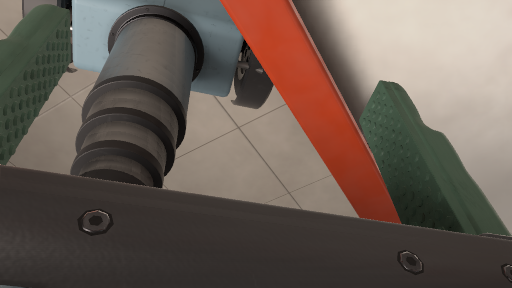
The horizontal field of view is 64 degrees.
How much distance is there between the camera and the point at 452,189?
111 millimetres

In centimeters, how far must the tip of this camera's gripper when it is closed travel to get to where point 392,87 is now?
6.0

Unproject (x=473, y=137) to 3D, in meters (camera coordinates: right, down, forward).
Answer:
(0.284, -0.009, 0.534)

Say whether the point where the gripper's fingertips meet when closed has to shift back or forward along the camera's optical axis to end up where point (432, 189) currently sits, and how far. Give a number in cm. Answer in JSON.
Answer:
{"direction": "back", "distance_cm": 3.6}

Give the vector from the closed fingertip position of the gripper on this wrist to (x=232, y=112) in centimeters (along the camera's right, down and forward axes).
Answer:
(-7.2, -8.2, 126.2)

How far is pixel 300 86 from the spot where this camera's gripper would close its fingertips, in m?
0.273

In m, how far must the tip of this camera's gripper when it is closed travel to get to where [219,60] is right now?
0.745

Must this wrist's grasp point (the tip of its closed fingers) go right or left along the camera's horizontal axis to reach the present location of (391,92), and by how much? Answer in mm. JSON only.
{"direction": "right", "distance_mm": 59}

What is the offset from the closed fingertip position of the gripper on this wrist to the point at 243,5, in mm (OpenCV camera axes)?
(-2, -95, 210)

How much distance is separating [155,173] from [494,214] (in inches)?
19.07

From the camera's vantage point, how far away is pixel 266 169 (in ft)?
5.218

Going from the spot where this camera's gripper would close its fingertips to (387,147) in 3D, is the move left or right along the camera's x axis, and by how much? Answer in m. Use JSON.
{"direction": "right", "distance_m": 0.055}

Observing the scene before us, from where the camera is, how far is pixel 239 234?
6.3cm

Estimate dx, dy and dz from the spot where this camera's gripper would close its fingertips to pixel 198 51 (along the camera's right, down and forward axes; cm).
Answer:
(-11.1, -16.6, 70.3)

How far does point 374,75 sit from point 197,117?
101.0cm

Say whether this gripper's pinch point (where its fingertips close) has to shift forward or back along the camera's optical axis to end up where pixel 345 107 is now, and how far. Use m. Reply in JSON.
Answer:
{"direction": "forward", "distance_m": 0.291}

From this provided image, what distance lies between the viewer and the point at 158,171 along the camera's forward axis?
548 mm

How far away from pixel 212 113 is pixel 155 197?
135.8cm

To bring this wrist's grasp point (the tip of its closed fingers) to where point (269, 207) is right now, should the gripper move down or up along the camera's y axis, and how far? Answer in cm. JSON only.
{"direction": "down", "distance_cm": 3.8}

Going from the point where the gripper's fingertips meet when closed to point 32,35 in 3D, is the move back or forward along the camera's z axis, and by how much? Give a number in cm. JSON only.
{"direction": "back", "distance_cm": 3.6}
